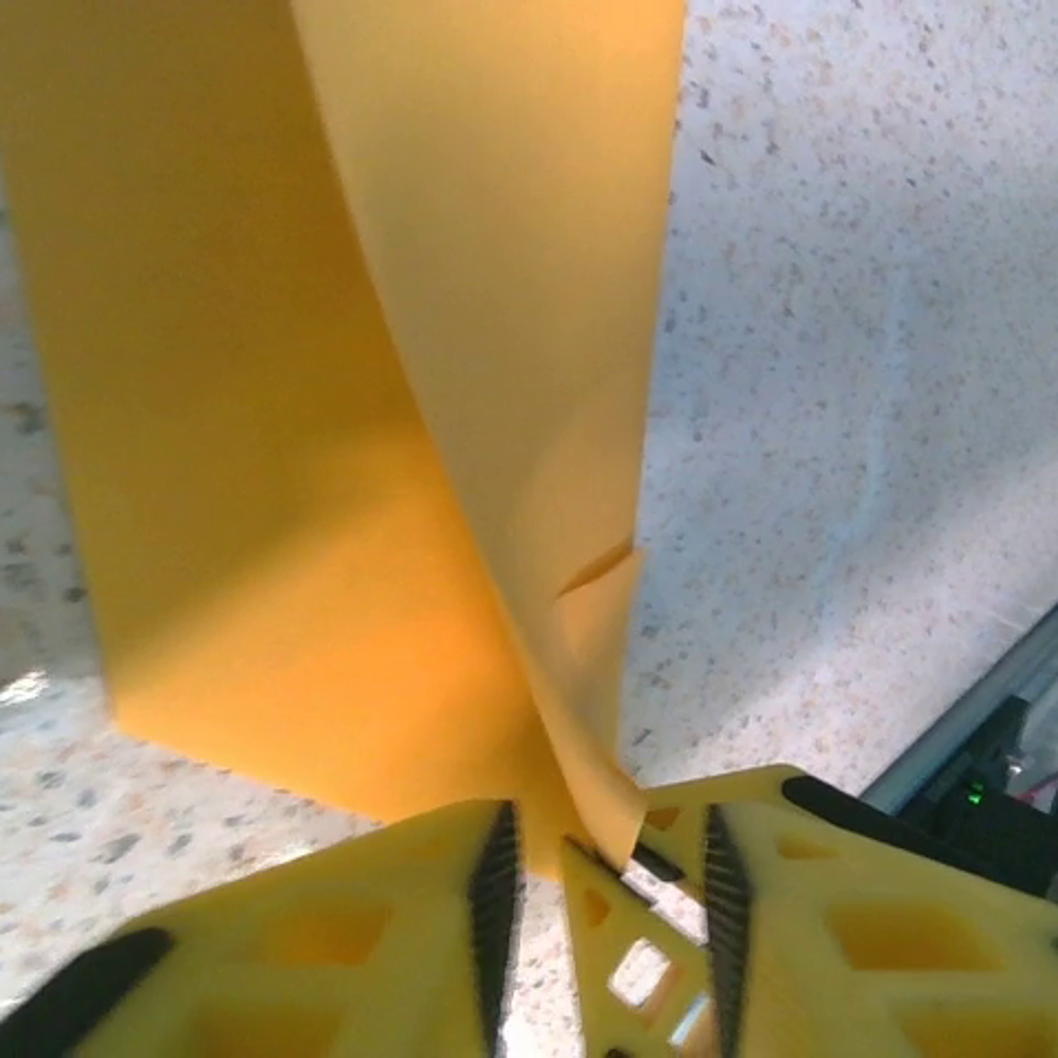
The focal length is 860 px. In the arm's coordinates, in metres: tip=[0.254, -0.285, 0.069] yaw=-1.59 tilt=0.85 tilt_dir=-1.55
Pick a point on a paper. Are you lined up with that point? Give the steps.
Paper: at (314, 441)
Where the gripper would land, going straight down: (333, 656)
Gap right in the picture ~ 0.002 m
Gap up in the picture ~ 0.033 m
Picture right, in the arm's axes = (cos(yaw), sin(yaw)) = (cos(-1.59), sin(-1.59)) = (-0.019, -1.000)
Picture up, in the arm's axes = (-sin(yaw), cos(yaw)) = (1.000, -0.019)
Move = gap right * picture right + gap up * picture up = 0.002 * (-0.019, -1.000) + 0.033 * (1.000, -0.019) = (0.033, -0.003) m
New position = tip + move = (0.254, -0.285) + (0.033, -0.003) = (0.287, -0.288) m
Distance to move = sqrt(0.033**2 + (-0.003)**2) = 0.033 m
Lined up (within 0.02 m)? 0.033 >= 0.02, so no
